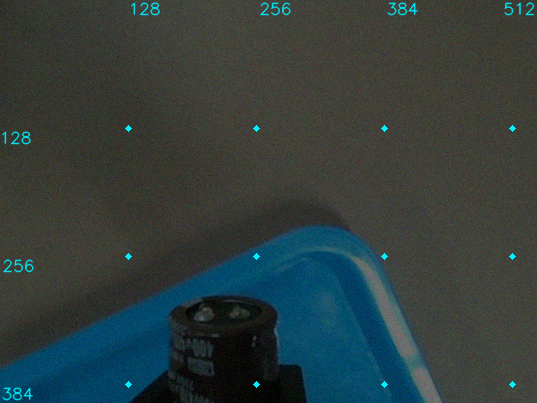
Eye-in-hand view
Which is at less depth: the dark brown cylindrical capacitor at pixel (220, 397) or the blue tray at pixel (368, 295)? dark brown cylindrical capacitor
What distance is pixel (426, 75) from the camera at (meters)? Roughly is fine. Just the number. 0.28
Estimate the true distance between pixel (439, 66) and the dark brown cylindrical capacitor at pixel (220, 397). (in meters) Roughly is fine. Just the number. 0.23
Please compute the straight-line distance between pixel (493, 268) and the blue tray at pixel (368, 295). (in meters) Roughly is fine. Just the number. 0.09
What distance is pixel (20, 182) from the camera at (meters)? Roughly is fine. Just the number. 0.28
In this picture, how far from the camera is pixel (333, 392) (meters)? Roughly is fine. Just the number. 0.29
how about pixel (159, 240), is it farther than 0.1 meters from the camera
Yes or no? yes
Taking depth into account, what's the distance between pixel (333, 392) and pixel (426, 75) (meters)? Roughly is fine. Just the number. 0.19
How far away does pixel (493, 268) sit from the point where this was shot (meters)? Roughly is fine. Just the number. 0.29
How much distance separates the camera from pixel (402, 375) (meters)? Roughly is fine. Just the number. 0.27
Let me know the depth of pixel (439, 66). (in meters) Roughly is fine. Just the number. 0.28
